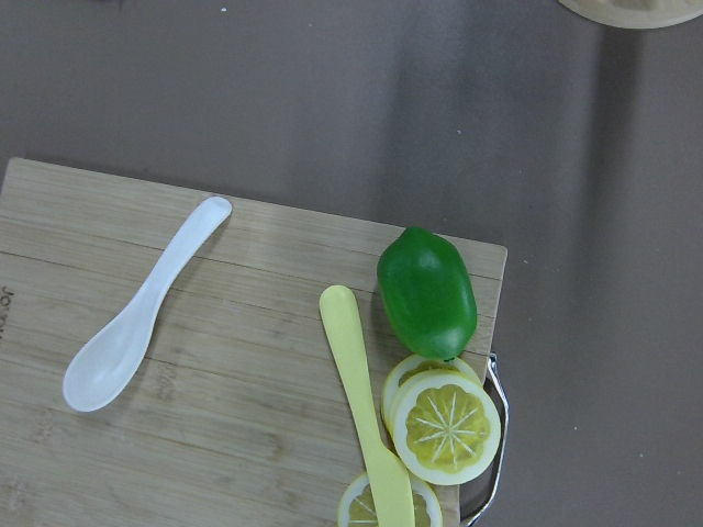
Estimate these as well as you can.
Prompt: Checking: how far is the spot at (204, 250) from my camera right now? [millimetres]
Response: 316 millimetres.

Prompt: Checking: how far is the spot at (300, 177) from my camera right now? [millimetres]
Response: 330 millimetres.

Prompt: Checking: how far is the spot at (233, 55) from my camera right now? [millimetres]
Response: 344 millimetres.

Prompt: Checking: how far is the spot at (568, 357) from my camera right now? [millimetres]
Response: 302 millimetres.

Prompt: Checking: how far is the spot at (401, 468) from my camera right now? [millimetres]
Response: 283 millimetres.

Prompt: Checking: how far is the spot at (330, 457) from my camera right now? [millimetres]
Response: 295 millimetres.

